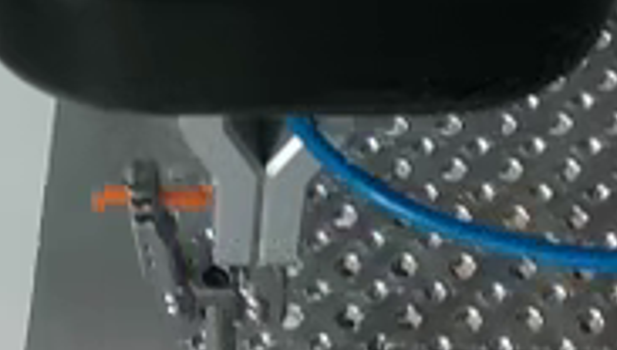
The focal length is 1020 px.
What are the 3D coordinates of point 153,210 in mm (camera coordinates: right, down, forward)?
(-30, 7, 198)

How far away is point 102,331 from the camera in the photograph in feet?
1.149

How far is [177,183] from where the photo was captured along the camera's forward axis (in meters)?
0.380

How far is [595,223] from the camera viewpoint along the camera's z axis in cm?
37.8

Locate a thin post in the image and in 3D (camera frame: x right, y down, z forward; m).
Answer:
(227, 348), at (-0.021, 0.045, 0.264)

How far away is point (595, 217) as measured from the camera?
14.93 inches

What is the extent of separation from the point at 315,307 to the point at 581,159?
0.115m

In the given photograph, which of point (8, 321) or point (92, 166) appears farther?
point (92, 166)

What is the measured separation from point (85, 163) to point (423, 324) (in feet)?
0.453

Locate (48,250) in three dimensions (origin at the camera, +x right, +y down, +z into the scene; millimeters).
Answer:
(-94, 28, 365)

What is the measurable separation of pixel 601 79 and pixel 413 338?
0.134m

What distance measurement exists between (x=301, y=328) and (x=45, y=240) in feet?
0.325

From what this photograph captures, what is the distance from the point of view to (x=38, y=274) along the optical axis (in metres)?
0.360

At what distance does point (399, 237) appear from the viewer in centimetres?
37.2

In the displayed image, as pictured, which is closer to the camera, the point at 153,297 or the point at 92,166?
the point at 153,297

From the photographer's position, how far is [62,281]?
359 millimetres

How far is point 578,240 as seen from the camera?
0.374m

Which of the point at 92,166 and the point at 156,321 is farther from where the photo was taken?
the point at 92,166

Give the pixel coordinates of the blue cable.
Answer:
[537,250]
